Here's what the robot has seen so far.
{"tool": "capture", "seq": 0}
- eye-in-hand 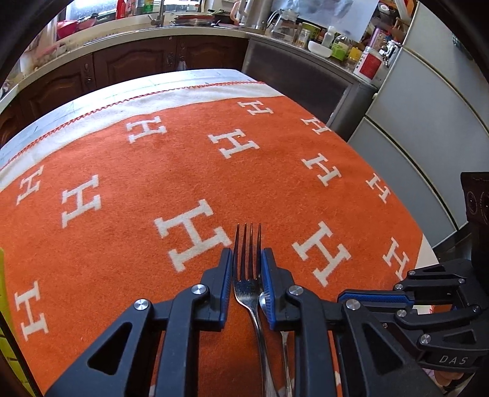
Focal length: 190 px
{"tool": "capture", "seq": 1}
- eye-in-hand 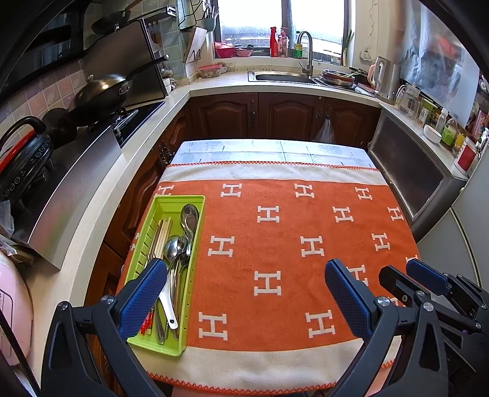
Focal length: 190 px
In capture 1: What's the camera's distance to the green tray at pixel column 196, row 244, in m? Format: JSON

{"estimate_m": 0.311}

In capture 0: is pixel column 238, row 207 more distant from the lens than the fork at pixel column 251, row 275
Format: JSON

{"estimate": true}

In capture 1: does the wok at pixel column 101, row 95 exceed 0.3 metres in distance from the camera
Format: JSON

{"estimate": true}

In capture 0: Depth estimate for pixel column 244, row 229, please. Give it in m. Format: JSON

{"estimate_m": 0.144}

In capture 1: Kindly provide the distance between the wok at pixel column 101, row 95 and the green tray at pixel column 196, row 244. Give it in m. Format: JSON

{"estimate_m": 0.583}

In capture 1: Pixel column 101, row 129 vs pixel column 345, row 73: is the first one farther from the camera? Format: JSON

{"estimate": false}

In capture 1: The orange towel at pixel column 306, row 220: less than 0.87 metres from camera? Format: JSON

{"estimate": true}

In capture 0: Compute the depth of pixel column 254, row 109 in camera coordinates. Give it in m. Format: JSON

{"estimate_m": 0.265}

